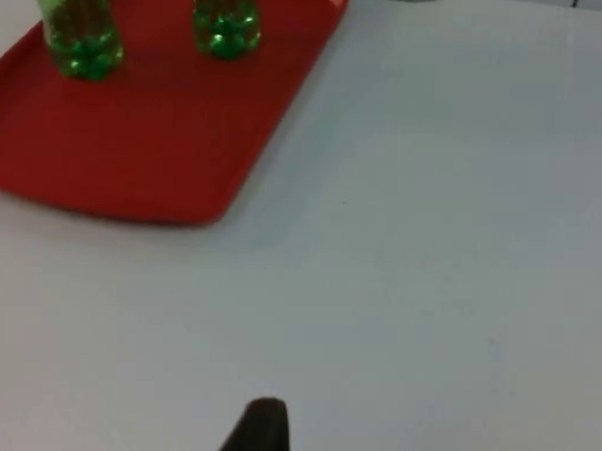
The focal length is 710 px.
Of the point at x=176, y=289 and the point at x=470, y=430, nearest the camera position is the point at x=470, y=430.
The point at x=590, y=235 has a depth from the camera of 0.51 m.
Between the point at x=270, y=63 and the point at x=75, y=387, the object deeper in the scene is the point at x=270, y=63.
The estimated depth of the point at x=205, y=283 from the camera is 0.49 m.
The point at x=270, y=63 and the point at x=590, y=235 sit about 0.32 m from each other.
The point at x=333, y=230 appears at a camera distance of 0.52 m.
